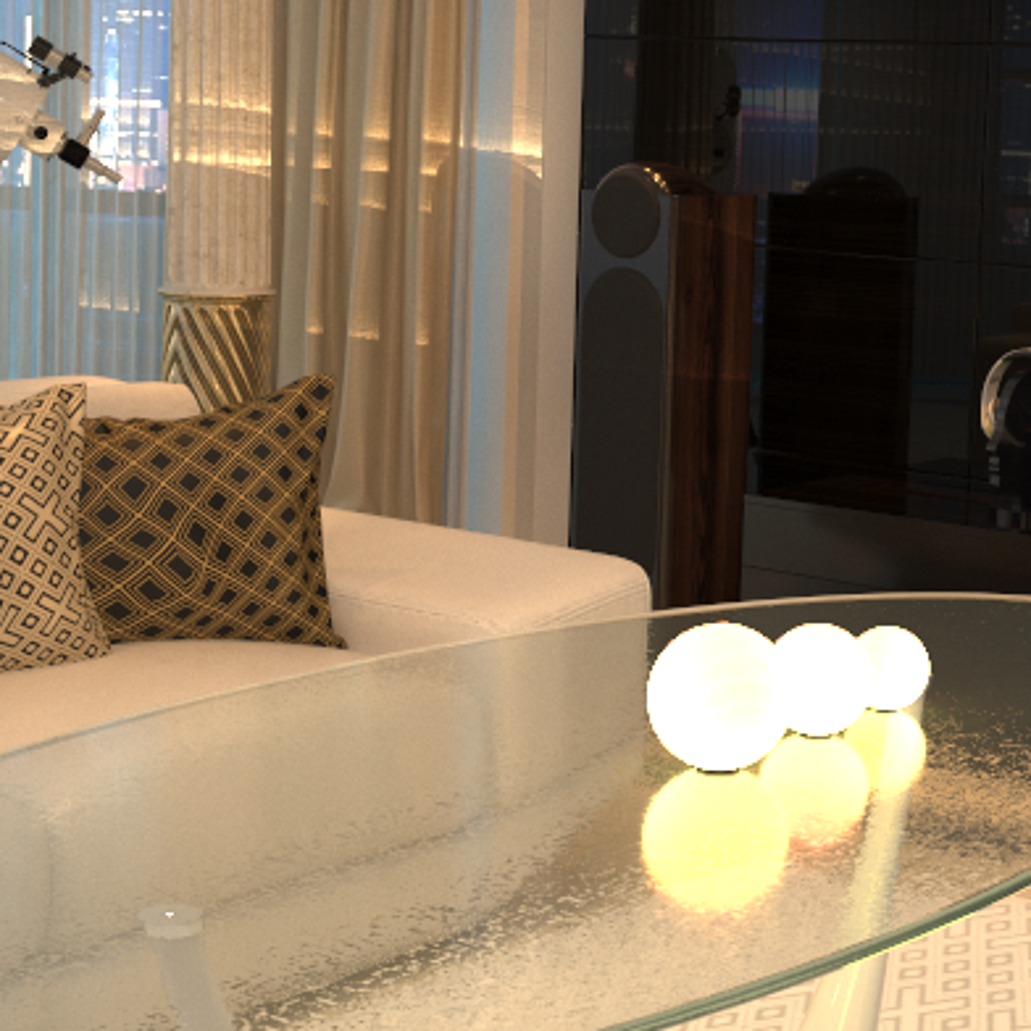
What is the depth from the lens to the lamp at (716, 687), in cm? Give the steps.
Opposite edges: (715, 622), (715, 772)
Real span across the line of sight ≈ 14.7 cm
Span in the image = 772 - 622 = 150 px
Focal length ≈ 2330 px
Distance from the camera = focal length · real span / span in the image = 2330 · 14.7 / 150 = 228.3 cm
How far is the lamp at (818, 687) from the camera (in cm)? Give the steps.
Opposite edges: (824, 623), (824, 736)
Real span across the line of sight ≈ 11.9 cm
Span in the image = 736 - 623 = 113 px
Distance from the camera = focal length · real span / span in the image = 2330 · 11.9 / 113 = 245.4 cm
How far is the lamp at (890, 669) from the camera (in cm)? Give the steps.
Opposite edges: (891, 625), (891, 712)
Real span across the line of sight ≈ 9.5 cm
Span in the image = 712 - 625 = 87 px
Distance from the camera = focal length · real span / span in the image = 2330 · 9.5 / 87 = 254.4 cm
